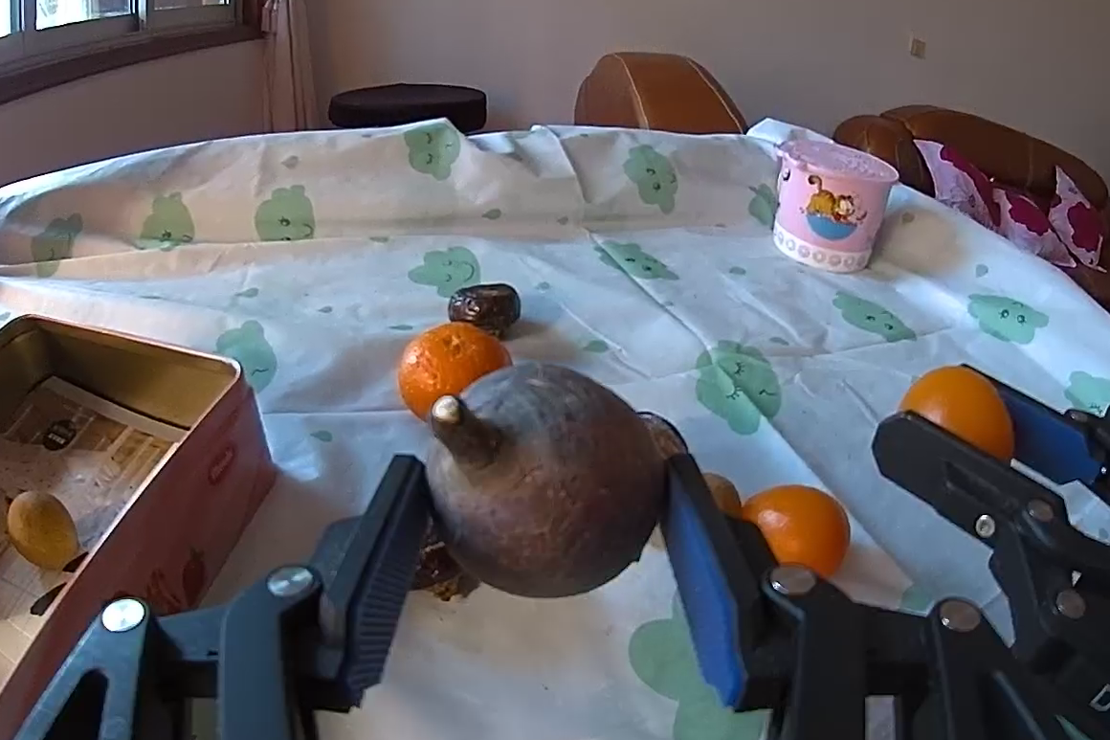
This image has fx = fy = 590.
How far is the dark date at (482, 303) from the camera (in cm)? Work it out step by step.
Physical span ≈ 3.4 cm
Opposite edges: (455, 294), (520, 317)
Span in the image = √((520 − 455)² + (317 − 294)²) = 69 px
Depth = focal length × physical span ÷ span in the image = 590 × 3.4 ÷ 69 = 29.1 cm
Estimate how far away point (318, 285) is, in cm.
33.3
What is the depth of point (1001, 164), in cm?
206.9
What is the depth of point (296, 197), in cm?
38.4
